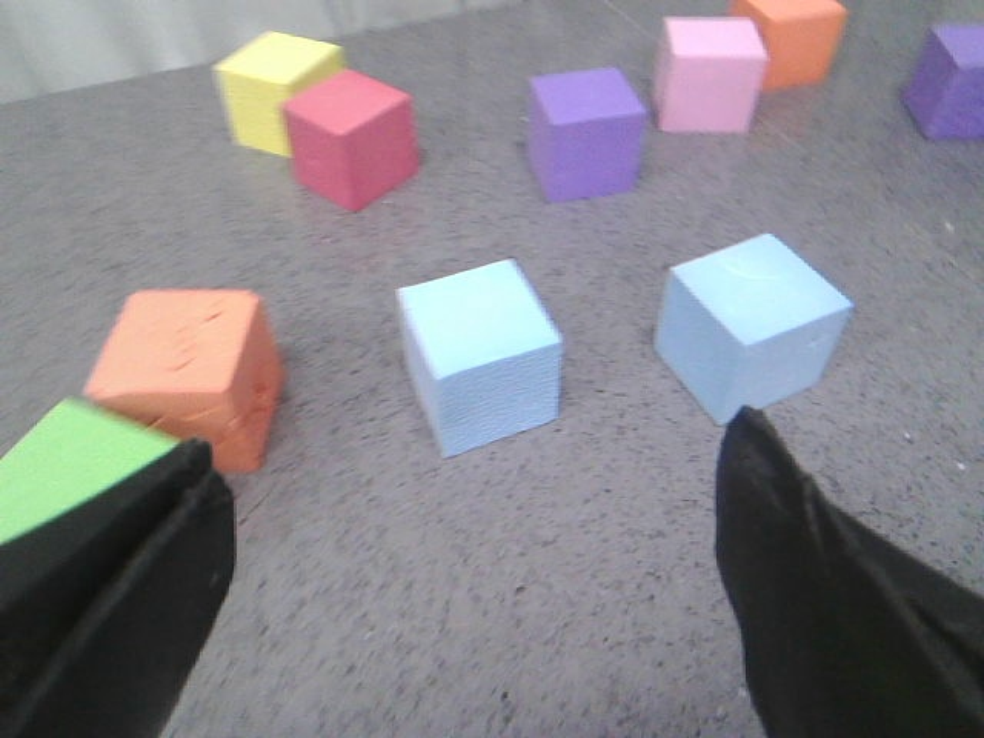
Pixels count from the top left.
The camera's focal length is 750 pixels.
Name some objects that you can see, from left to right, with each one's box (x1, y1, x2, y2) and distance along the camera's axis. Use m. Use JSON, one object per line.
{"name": "green cube", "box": [0, 398, 178, 544], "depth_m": 0.296}
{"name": "orange cube", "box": [85, 289, 284, 472], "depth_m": 0.325}
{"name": "yellow cube", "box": [214, 32, 346, 157], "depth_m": 0.508}
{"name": "pink cube", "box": [283, 71, 420, 211], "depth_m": 0.462}
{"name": "light blue cube", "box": [397, 260, 563, 457], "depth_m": 0.330}
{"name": "purple cube", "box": [527, 68, 646, 201], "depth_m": 0.463}
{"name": "pink cube", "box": [653, 17, 769, 132], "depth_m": 0.521}
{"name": "light blue cube", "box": [655, 235, 853, 424], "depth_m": 0.339}
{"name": "orange cube", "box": [730, 0, 847, 89], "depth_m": 0.568}
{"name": "purple cube", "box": [903, 23, 984, 140], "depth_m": 0.519}

